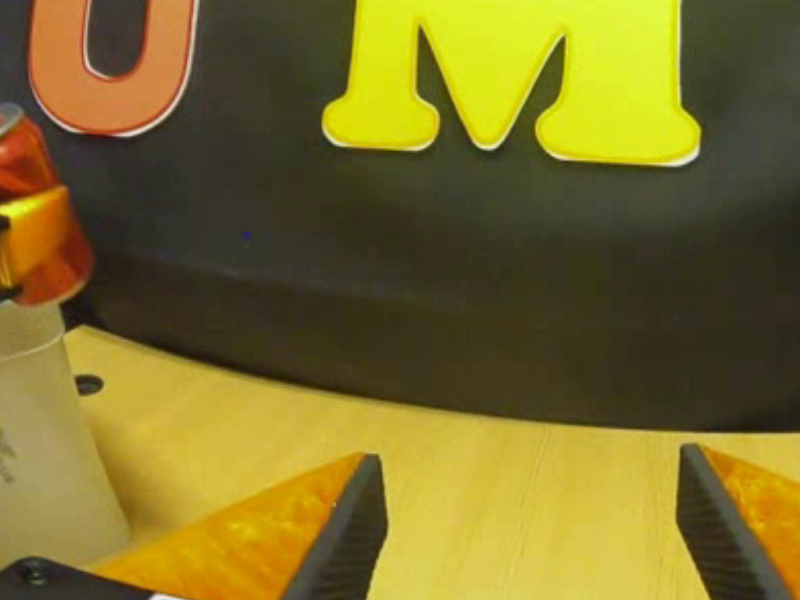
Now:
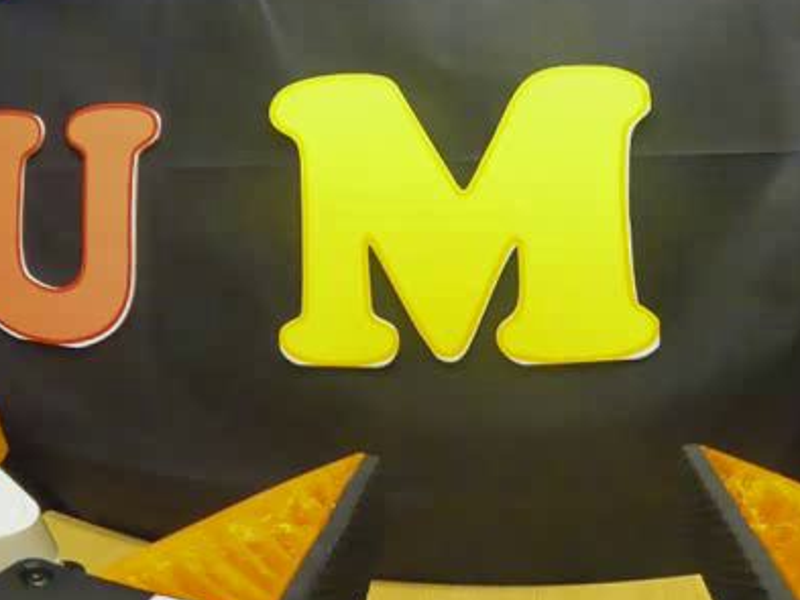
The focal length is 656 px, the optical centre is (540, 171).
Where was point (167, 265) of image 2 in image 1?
[223, 49]
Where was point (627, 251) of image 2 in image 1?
[676, 53]
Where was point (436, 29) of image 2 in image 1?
out of view
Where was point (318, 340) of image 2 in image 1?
[360, 121]
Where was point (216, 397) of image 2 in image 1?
[254, 184]
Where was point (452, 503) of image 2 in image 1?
[470, 308]
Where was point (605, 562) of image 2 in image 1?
[615, 395]
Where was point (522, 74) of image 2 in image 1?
out of view
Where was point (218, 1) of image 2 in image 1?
out of view
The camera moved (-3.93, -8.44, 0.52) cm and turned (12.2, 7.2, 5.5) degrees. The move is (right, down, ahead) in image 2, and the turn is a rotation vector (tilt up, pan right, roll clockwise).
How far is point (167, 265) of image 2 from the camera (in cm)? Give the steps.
Match in image 1: (223, 49)
Lens distortion: too large to triangulate
Estimated depth ≈ 58.9 cm
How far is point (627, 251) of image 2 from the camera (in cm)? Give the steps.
Match in image 1: (676, 53)
Lens distortion: too large to triangulate
Estimated depth ≈ 60.3 cm
